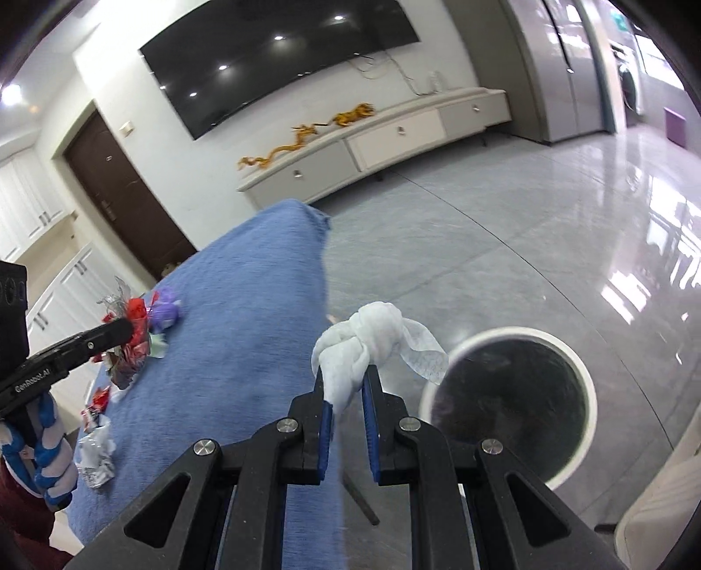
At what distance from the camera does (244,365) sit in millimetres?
210

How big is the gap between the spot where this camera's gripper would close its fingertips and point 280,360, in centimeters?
8.7

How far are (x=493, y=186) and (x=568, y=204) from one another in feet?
1.27

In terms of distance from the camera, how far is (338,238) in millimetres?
1266

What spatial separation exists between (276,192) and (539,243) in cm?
128.1

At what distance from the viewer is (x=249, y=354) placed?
0.710ft

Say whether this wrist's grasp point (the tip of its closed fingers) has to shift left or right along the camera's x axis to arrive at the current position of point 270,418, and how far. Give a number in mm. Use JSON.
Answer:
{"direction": "left", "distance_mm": 52}

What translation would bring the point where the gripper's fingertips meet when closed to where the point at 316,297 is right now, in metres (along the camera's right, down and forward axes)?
(-0.033, -0.046, 0.158)

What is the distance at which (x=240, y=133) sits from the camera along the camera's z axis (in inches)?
50.90

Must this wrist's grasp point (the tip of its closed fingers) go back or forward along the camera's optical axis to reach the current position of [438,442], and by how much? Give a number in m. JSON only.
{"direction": "back", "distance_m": 0.058}

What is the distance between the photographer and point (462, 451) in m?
0.07

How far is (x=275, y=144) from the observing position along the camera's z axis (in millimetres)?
1395

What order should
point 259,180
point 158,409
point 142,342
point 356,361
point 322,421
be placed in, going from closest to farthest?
point 322,421 < point 356,361 < point 142,342 < point 158,409 < point 259,180

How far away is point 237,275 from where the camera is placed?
1.088 feet

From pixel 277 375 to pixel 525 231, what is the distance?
98.3 centimetres

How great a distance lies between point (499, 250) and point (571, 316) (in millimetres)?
350

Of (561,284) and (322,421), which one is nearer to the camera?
(322,421)

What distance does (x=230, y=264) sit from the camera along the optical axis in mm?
370

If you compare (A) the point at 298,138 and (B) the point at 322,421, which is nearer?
(B) the point at 322,421

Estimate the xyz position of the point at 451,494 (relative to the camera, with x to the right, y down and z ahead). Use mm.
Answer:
(25, 45, 49)

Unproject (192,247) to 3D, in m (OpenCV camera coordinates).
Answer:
(-1.448, -0.545, 2.206)

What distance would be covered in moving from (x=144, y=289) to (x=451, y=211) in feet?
8.93

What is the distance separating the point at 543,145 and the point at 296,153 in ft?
5.10

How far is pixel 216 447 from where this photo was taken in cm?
6.4

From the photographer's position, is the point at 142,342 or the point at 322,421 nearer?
the point at 322,421

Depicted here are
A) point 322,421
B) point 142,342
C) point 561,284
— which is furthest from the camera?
point 561,284

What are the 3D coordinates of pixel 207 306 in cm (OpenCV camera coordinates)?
(-17.9, 0.1, 31.4)
